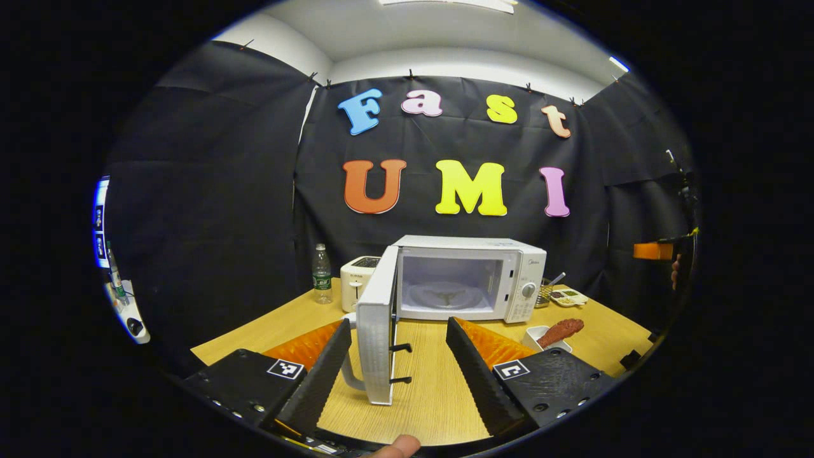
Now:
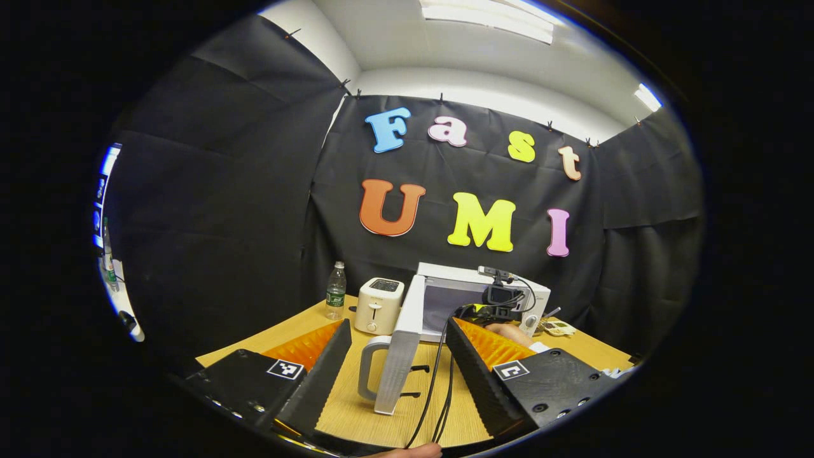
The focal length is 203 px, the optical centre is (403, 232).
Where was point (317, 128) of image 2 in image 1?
[292, 123]
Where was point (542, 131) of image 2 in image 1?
[521, 93]
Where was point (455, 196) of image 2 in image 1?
[438, 164]
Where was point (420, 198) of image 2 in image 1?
[401, 172]
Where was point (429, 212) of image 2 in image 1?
[413, 184]
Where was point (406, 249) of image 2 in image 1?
[395, 224]
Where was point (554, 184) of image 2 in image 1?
[543, 143]
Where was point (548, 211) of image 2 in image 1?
[540, 170]
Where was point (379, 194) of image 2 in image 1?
[361, 174]
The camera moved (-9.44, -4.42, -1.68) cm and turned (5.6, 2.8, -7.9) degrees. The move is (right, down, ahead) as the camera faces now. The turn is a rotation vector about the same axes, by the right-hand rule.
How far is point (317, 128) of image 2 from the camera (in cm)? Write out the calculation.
Same point in image 1: (292, 123)
Lens distortion: too large to triangulate
Estimated depth ≈ 82.5 cm
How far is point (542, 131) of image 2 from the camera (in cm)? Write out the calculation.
Same point in image 1: (521, 93)
Lens distortion: too large to triangulate
Estimated depth ≈ 93.4 cm
